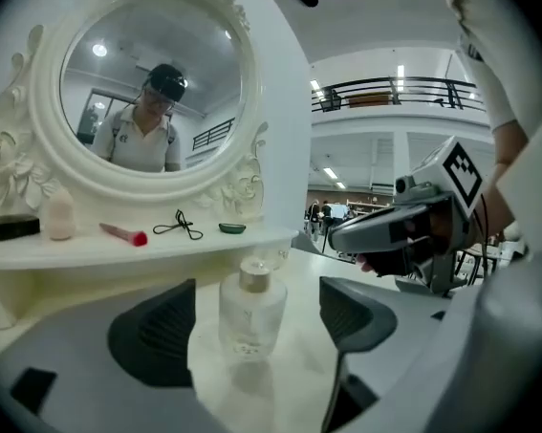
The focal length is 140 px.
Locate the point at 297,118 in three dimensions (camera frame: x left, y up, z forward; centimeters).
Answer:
(-14.6, 50.3, 64.7)

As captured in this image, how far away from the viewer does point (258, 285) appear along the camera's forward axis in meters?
0.120

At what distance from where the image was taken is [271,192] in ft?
1.688

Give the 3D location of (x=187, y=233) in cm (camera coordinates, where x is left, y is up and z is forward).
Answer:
(13.4, -2.9, 21.1)

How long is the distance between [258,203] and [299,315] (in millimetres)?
315

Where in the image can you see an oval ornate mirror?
[149, 79]

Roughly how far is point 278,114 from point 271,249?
49.7cm

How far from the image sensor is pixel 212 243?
200 millimetres

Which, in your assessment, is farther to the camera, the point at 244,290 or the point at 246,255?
the point at 246,255

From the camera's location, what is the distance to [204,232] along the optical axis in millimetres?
236

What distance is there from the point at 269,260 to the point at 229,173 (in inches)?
8.84

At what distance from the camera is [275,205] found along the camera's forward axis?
55.4cm

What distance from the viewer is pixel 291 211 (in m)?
0.696

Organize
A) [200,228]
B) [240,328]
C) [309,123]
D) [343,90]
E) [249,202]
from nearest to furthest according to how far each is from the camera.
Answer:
[240,328]
[200,228]
[249,202]
[309,123]
[343,90]

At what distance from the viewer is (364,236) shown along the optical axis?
12.9 centimetres

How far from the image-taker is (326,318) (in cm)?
7.4

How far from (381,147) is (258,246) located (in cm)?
364.3

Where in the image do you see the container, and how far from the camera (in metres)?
(251, 305), 0.110 metres

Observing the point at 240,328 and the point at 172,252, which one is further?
the point at 172,252
